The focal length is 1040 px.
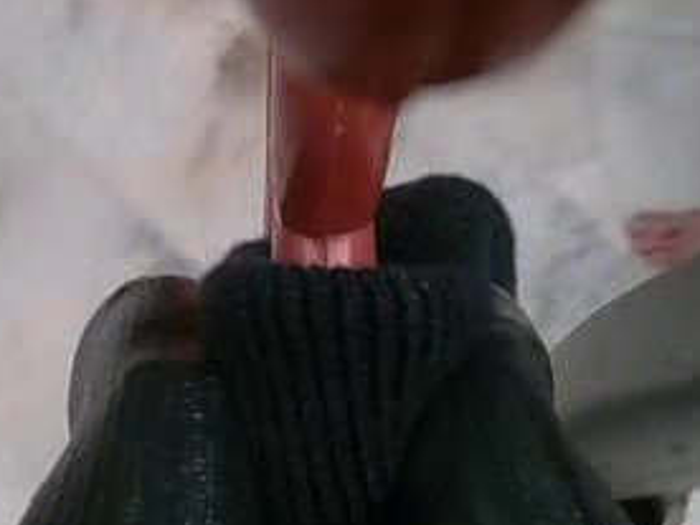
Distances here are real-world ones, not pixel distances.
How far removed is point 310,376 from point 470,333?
0.01 meters

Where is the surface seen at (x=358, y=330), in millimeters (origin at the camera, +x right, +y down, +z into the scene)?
(1, 5, 72)

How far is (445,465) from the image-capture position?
66mm

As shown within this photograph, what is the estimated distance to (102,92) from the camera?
98.3 cm

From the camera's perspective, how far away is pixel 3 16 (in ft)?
3.30

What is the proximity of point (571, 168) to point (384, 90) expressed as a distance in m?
1.03

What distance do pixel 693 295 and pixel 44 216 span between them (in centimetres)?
65.8

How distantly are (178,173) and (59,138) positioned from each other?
0.394 ft

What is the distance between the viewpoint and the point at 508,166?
1.06m

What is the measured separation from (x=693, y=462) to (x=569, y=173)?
691 millimetres

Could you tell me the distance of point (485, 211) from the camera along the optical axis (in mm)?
102

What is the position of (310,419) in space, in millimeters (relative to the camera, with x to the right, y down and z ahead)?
(-3, 11, 69)

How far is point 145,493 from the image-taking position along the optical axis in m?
0.06

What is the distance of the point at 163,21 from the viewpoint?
103.8 centimetres

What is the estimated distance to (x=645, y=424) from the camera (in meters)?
0.41

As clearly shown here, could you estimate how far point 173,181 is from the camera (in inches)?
37.39

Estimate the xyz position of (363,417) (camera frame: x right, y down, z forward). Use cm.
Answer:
(0.1, 1.0, 6.9)
